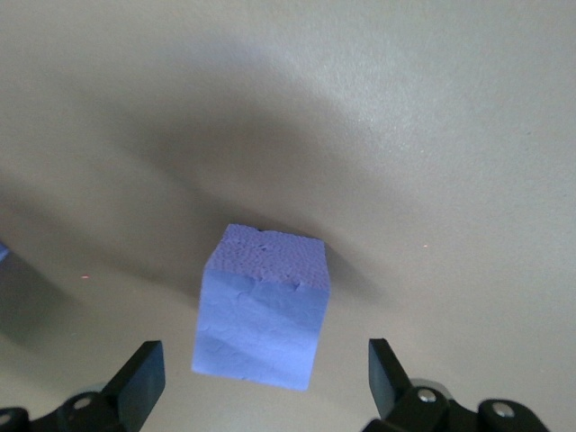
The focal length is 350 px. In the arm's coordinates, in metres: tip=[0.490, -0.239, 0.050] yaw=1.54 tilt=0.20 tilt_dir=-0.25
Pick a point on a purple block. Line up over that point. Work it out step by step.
Purple block: at (263, 307)
Where the gripper would land: (267, 344)
Gap right in the picture ≈ -0.001 m
Gap up in the picture ≈ 0.021 m
Picture right, in the arm's axes = (cos(yaw), sin(yaw)) = (cos(1.54), sin(1.54)) = (0.031, 1.000)
Picture up, in the arm's axes = (-sin(yaw), cos(yaw)) = (-1.000, 0.031)
Move = gap right × picture right + gap up × picture up = -0.001 × (0.031, 1.000) + 0.021 × (-1.000, 0.031) = (-0.021, 0.000) m
New position = tip + move = (0.490, -0.239) + (-0.021, 0.000) = (0.469, -0.239) m
Length of the move = √((-0.021)² + 0.000²) = 0.021 m
Lined up before moving (within 0.02 m)? 0.021 ≥ 0.02, so no
